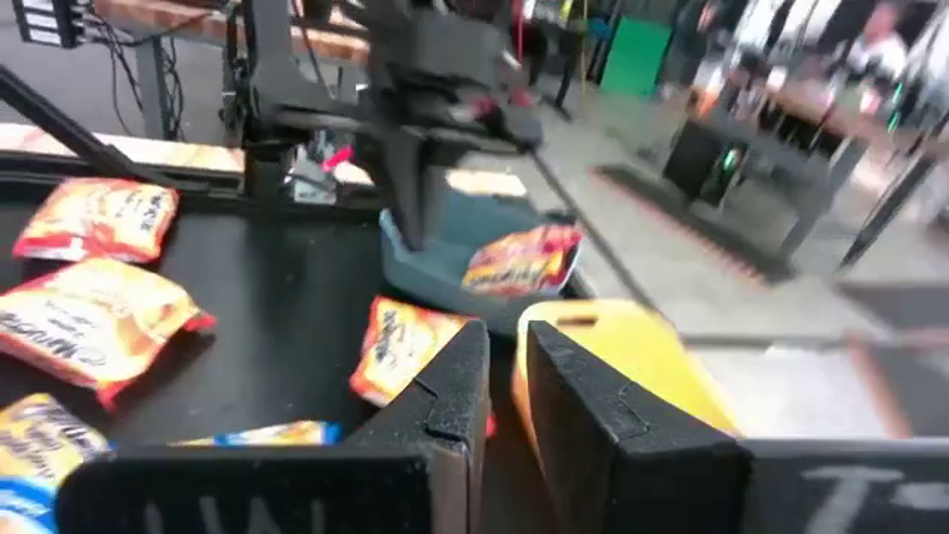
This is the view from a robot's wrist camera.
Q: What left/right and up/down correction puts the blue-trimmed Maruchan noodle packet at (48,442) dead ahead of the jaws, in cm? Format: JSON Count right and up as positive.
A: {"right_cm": -25.0, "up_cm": -13.5}
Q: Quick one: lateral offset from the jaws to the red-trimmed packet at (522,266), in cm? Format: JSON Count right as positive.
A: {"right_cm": 4.0}
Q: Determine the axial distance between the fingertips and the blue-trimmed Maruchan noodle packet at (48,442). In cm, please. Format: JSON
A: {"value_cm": 12.2}
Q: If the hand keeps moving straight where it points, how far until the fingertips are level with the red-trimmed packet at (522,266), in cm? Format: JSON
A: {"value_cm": 37.2}
